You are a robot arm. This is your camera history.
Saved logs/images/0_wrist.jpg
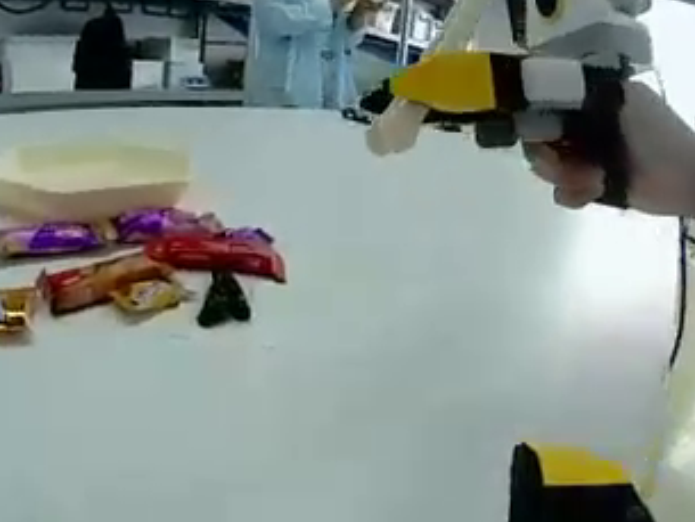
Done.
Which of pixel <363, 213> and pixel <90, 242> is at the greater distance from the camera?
pixel <363, 213>

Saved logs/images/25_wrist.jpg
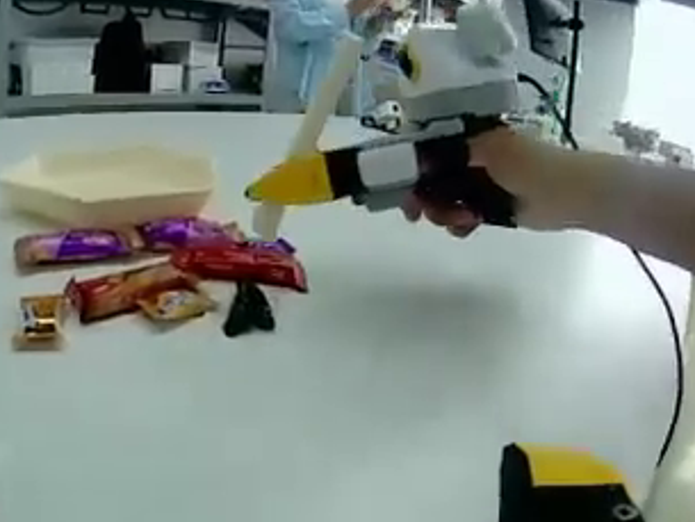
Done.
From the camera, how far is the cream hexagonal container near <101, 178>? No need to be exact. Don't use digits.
forty-six centimetres

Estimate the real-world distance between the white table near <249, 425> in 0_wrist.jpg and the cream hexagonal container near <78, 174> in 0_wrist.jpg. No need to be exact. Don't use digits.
thirty-nine centimetres

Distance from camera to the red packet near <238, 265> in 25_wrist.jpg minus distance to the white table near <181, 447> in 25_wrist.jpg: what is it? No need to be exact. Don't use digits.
fourteen centimetres

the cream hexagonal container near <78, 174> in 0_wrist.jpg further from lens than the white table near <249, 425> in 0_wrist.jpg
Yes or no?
yes

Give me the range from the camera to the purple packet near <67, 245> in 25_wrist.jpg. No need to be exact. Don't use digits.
twenty-eight centimetres

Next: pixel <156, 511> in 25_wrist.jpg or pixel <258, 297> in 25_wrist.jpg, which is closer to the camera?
pixel <156, 511> in 25_wrist.jpg

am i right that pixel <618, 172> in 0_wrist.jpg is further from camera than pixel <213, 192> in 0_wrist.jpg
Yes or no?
no

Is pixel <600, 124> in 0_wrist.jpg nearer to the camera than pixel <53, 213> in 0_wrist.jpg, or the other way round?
pixel <600, 124> in 0_wrist.jpg

